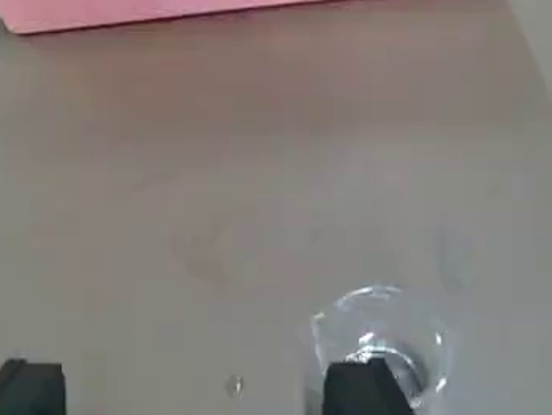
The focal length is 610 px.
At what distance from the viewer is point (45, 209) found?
0.289 metres

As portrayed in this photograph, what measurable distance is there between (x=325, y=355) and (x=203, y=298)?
55 mm

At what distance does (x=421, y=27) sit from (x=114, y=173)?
7.31 inches

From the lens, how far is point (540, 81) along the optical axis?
306mm

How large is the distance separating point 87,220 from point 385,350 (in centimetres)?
14.6

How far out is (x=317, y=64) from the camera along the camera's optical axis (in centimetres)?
33.2

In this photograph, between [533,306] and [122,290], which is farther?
[122,290]

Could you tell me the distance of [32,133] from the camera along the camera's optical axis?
1.058ft

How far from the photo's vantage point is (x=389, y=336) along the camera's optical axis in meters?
0.233

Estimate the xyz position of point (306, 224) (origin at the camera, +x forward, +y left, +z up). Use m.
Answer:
(0.268, -0.013, -0.007)

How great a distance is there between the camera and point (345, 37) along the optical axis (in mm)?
343

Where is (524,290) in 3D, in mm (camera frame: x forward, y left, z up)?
(239, -94, -31)

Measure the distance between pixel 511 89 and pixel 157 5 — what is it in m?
0.205

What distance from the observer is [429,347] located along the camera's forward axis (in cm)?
22.9

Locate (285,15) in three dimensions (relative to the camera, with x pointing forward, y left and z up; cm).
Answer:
(36.1, -0.5, 11.5)

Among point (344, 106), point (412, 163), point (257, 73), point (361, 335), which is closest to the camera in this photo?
point (361, 335)

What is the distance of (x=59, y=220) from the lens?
284 mm

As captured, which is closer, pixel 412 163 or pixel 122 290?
pixel 122 290

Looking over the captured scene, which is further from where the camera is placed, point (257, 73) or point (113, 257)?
point (257, 73)

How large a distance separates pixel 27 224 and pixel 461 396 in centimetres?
20.2

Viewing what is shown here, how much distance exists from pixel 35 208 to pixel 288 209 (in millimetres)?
123

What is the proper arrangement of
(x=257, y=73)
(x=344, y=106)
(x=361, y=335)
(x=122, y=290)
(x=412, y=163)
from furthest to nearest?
1. (x=257, y=73)
2. (x=344, y=106)
3. (x=412, y=163)
4. (x=122, y=290)
5. (x=361, y=335)

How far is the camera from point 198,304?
0.249 meters
